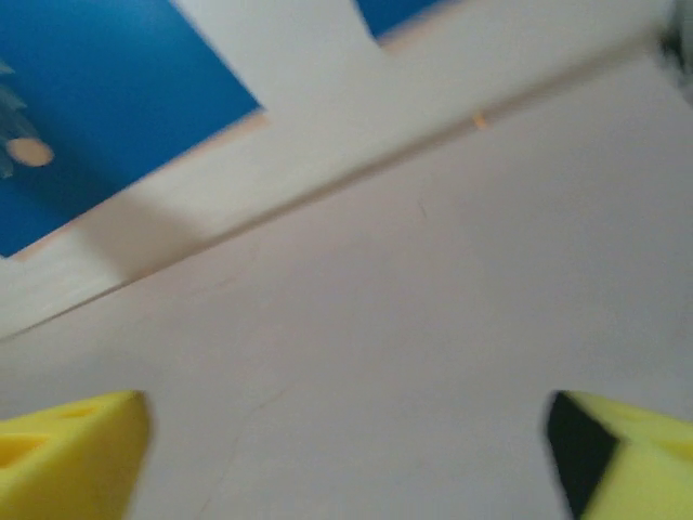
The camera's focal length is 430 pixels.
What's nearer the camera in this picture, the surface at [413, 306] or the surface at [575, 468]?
the surface at [575, 468]
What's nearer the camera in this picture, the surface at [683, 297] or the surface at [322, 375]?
the surface at [683, 297]
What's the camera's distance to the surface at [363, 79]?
415mm
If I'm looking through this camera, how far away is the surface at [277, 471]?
379mm
